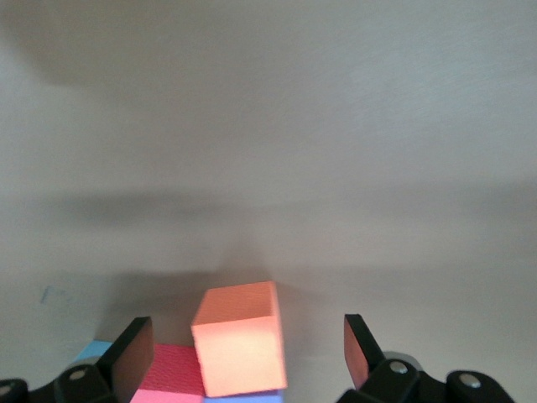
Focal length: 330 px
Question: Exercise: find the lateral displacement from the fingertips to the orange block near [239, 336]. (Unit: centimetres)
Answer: 1.0cm left

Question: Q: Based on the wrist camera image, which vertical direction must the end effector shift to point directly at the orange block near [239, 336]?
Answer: down

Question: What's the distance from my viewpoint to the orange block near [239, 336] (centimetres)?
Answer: roughly 22.8cm

